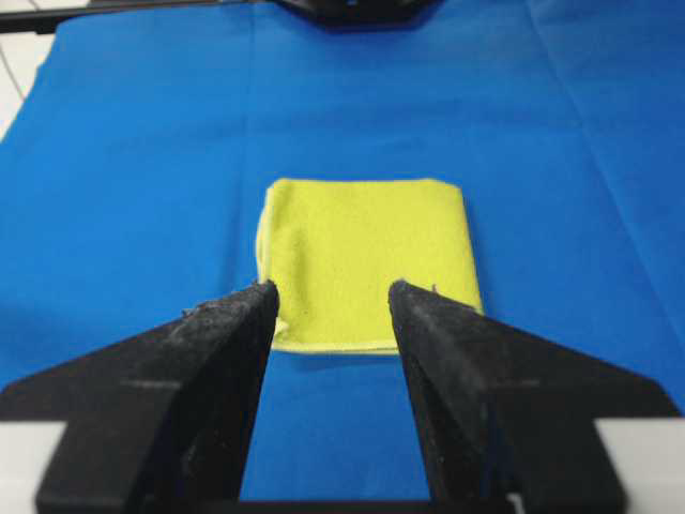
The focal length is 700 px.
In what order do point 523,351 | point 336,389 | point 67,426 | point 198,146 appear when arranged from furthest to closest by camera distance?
point 198,146 > point 336,389 > point 523,351 > point 67,426

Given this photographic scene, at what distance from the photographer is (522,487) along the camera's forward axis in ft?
0.27

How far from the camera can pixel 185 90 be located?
2.193 feet

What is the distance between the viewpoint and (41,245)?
0.51 m

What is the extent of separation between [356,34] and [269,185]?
0.876ft

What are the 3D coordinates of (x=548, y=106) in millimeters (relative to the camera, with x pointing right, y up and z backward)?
(186, 142, -616)

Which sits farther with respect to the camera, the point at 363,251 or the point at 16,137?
the point at 16,137

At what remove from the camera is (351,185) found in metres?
0.52

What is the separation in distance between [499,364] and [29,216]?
517mm

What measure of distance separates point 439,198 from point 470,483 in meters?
0.40

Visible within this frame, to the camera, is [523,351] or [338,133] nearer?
[523,351]

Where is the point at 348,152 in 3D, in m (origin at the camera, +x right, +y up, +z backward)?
(0.008, 0.095, -0.580)

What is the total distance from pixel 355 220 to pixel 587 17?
0.42 m

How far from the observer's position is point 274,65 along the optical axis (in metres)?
0.69

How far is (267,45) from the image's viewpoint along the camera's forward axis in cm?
72.6

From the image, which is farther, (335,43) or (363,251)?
(335,43)

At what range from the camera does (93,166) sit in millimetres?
585

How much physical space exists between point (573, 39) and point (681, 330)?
0.39 meters

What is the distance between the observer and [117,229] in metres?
0.52

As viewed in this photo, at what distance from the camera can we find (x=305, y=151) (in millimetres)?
585

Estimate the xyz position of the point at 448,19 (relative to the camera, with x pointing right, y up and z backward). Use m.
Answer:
(0.119, 0.266, -0.747)

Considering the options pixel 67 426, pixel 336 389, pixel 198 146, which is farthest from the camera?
pixel 198 146

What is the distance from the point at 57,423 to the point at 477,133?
55.1 centimetres
